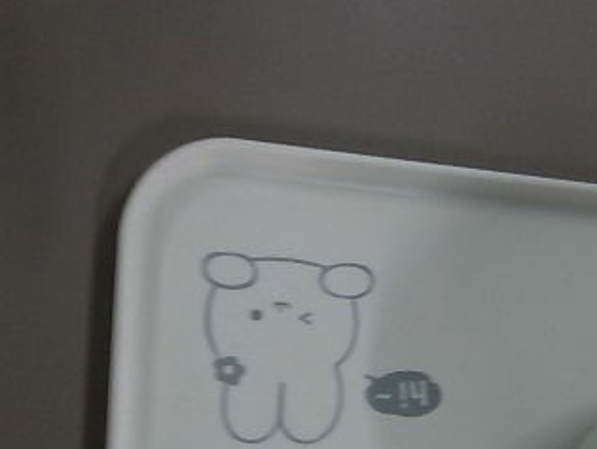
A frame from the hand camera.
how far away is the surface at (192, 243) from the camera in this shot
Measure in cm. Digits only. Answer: 29.3
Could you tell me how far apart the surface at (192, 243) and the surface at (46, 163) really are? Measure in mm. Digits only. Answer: 54
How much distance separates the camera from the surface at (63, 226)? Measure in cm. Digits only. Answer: 28.0
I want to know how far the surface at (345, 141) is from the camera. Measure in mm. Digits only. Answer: 311
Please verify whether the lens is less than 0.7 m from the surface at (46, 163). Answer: yes
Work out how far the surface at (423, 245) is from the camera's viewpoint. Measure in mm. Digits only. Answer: 318
